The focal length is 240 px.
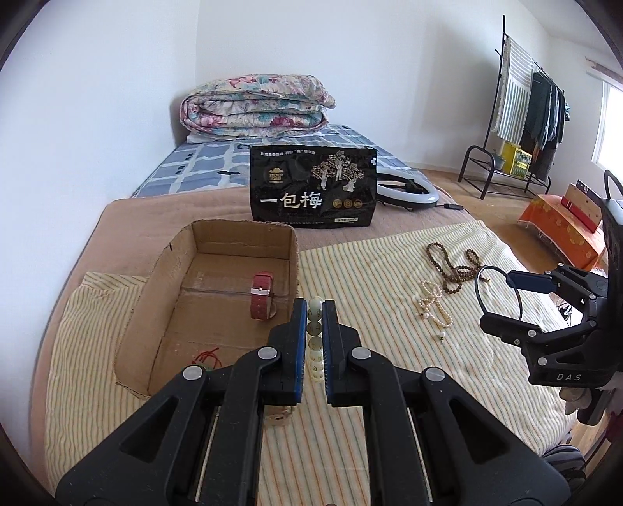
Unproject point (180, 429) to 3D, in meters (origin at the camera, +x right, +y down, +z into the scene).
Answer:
(-0.032, 0.045, 0.038)

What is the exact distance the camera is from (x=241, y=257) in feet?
1.197

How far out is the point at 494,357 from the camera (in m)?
0.242

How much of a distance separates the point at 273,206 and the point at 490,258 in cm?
46.4

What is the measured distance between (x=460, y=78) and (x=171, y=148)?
87.89 inches

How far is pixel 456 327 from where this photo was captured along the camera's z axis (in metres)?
0.289

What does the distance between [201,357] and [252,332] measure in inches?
2.74

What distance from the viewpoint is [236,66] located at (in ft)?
3.786

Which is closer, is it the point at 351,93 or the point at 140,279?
the point at 140,279

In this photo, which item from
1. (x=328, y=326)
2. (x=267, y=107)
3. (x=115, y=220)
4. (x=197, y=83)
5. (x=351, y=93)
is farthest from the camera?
(x=351, y=93)

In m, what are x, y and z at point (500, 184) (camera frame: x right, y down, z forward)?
(2.052, -0.666, 1.964)

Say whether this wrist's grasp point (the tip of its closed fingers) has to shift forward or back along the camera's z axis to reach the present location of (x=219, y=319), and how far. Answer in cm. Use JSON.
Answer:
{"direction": "forward", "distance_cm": 14.2}

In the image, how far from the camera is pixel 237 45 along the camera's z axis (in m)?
1.061

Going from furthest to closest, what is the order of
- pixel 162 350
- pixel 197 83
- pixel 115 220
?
1. pixel 197 83
2. pixel 115 220
3. pixel 162 350

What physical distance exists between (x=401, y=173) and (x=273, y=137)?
662 mm

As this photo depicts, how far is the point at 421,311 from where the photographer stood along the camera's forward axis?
30.9 centimetres

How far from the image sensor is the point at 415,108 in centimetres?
156.6

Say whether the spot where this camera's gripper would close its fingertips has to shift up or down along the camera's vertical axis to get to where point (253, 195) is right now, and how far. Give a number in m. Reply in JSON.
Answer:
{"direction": "up", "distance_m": 0.122}

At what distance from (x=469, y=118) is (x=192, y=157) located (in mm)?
2273

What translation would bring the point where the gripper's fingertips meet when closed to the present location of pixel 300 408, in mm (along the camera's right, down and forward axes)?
(-12, 131, 72)

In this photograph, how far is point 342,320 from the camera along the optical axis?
0.293 meters

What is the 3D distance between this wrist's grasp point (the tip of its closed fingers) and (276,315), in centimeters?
17.3

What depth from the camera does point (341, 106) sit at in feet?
4.872

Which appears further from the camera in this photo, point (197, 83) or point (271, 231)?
point (197, 83)

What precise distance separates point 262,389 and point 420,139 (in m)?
2.148

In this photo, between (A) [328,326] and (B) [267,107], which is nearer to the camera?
(A) [328,326]

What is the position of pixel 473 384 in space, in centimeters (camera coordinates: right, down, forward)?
(20.5, 17.7, 21.5)
